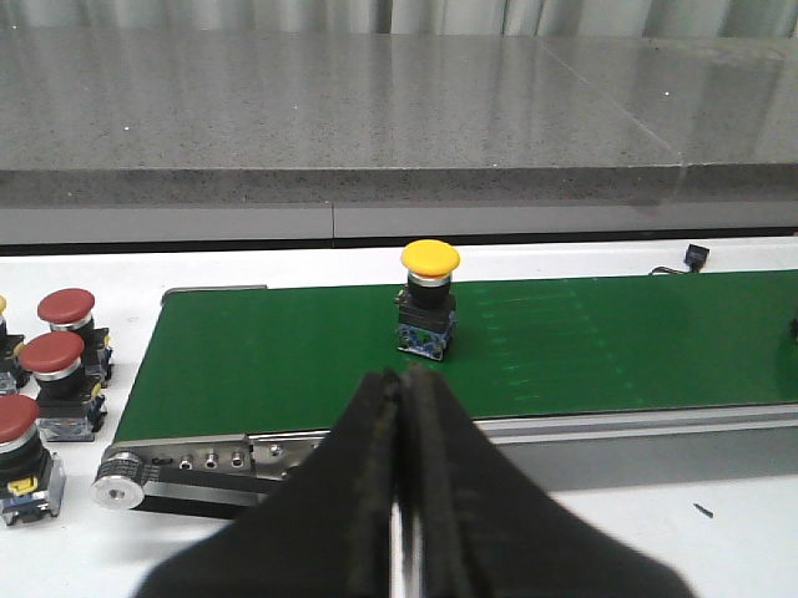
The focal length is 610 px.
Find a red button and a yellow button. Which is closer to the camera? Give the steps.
Red button: at (67, 305), depth ~ 44.9 cm
Yellow button: at (430, 258), depth ~ 39.2 cm
Comparison: 39.2 < 44.9
Closer: yellow button
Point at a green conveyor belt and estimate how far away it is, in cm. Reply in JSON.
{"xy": [240, 360], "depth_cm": 40.9}
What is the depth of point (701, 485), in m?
0.42
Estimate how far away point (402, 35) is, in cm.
115.2
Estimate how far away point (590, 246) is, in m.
0.69
